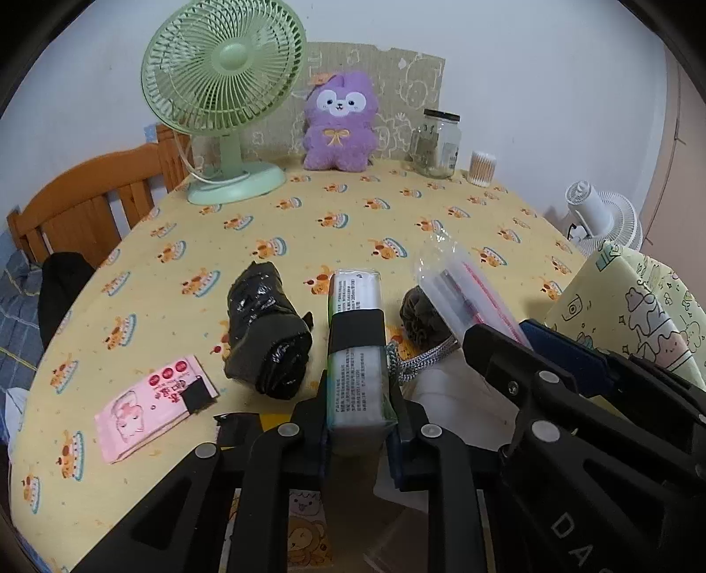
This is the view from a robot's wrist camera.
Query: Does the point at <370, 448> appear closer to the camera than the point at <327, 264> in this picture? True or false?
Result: true
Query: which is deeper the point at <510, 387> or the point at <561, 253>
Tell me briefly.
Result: Farther: the point at <561, 253>
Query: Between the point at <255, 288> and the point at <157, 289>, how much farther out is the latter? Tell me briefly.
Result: Roughly 37 millimeters.
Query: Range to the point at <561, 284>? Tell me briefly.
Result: Looks like 250 millimeters.
